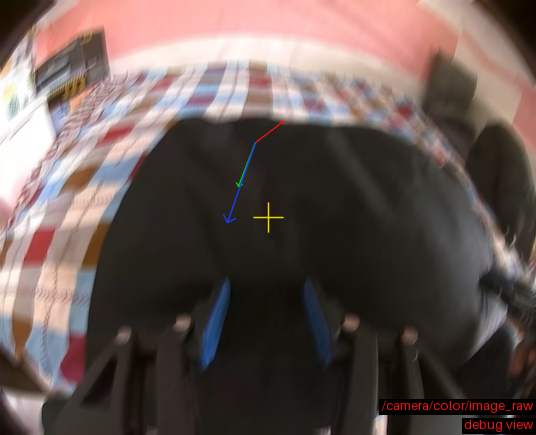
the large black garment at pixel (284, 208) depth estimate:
6.2 in
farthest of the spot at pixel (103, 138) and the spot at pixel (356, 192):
the spot at pixel (103, 138)
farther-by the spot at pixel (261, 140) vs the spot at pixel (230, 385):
4.2 in
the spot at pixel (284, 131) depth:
8.2 in
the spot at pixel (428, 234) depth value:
5.7 in
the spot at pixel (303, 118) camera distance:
17.1 in
